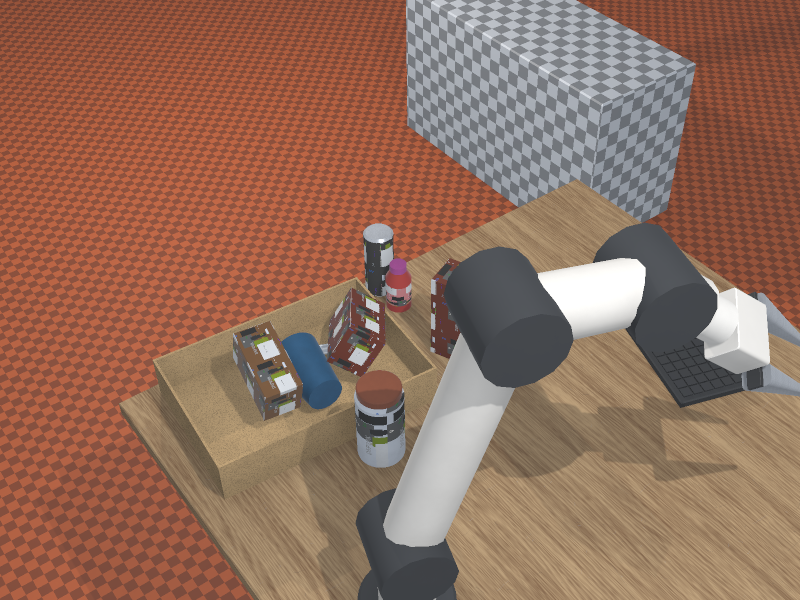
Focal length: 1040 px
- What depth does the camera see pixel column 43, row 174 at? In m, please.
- 3.31 metres
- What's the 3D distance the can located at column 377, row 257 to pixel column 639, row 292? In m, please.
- 0.76 metres
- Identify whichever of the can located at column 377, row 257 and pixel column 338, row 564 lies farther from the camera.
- the can located at column 377, row 257
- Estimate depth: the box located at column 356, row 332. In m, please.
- 1.66 metres
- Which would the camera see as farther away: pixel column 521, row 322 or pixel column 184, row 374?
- pixel column 184, row 374
